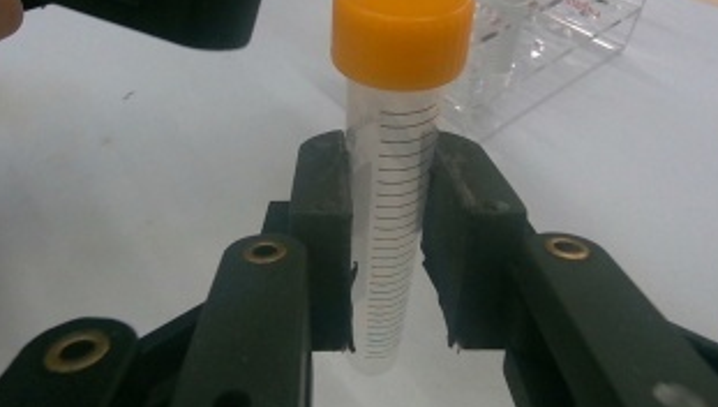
point-to-point distance the surface at (192, 225)–the surface at (610, 299) - 8 in
depth diff the surface at (617, 248) - the surface at (610, 299) - 6 in
the surface at (273, 391) distance from lens - 2 in
more distant: the surface at (192, 225) or the surface at (146, 95) - the surface at (146, 95)
viewer distance to the surface at (402, 63) - 3 in
the surface at (712, 246) depth value - 9 in
